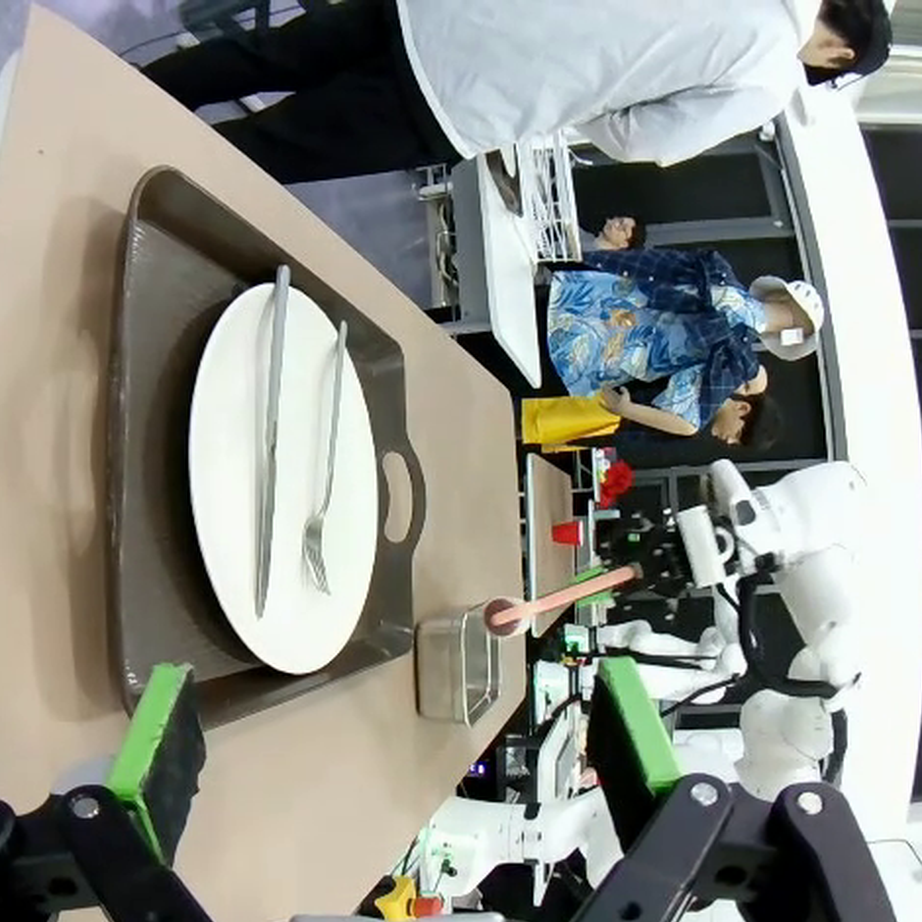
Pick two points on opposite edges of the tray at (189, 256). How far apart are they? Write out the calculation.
Physical size: about 28.5 cm
Opposite edges: (263, 237), (268, 708)
Size in the image = sqrt((268 - 263)^2 + (708 - 237)^2) = 471 px
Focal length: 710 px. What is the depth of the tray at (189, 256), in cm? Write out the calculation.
Distance from the camera = focal length * physical size / size in the image = 710 * 28.5 / 471 = 43.0 cm
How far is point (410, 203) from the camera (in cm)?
351.6
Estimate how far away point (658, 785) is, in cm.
10.0
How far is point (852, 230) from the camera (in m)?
3.843
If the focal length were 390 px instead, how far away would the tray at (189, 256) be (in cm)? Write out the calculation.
Distance from the camera = focal length * physical size / size in the image = 390 * 28.5 / 471 = 23.6 cm
